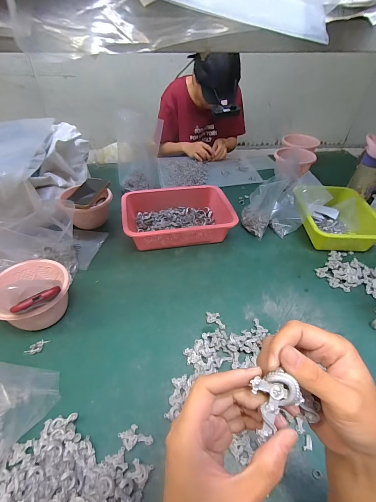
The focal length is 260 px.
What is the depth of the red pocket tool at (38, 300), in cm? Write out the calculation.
Opposite edges: (11, 312), (61, 289)
True size parallel to the image plane ≈ 9.3 cm
Size in the image = √((61 - 11)² + (312 - 289)²) = 55 px
Distance = focal length · true size / size in the image = 260 · 9.3 / 55 = 44.0 cm
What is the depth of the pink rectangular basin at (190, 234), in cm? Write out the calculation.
Opposite edges: (122, 227), (237, 214)
True size parallel to the image plane ≈ 34.1 cm
Size in the image = √((237 - 122)² + (227 - 214)²) = 116 px
Distance = focal length · true size / size in the image = 260 · 34.1 / 116 = 76.4 cm
